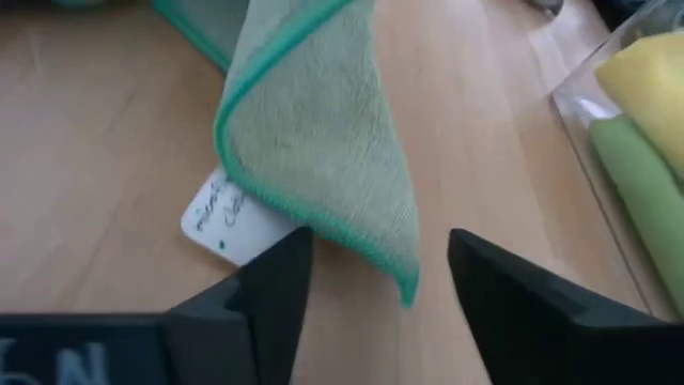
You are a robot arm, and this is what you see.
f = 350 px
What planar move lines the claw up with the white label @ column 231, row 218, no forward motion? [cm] 4.4 left / 1.1 up
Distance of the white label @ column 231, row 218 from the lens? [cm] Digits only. 10.6
